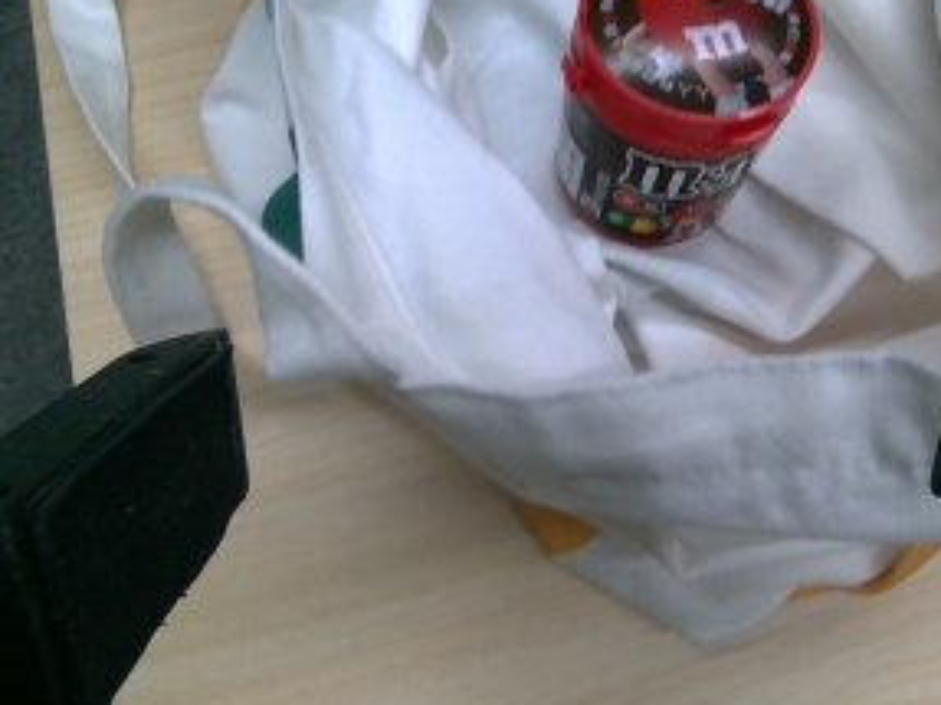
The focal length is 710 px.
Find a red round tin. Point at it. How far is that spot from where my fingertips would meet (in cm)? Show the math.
Where the fingertips would meet: at (601, 367), depth ≈ 11.2 cm
Red round tin: at (690, 60), depth ≈ 17.8 cm
Forward = object depth - fingertip depth = 17.8 - 11.2 = 6.6 cm
Right of the fingertips ≈ 2.8 cm
Down from the fingertips ≈ -7.6 cm
Total distance = √(forward² + right² + down²) = √(6.6² + 2.8² + (-7.6)²) = 10.4 cm
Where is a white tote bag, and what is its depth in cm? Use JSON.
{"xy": [690, 391], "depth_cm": 13.6}
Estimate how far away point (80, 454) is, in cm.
6.3
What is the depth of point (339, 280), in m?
0.170
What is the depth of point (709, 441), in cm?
13.9
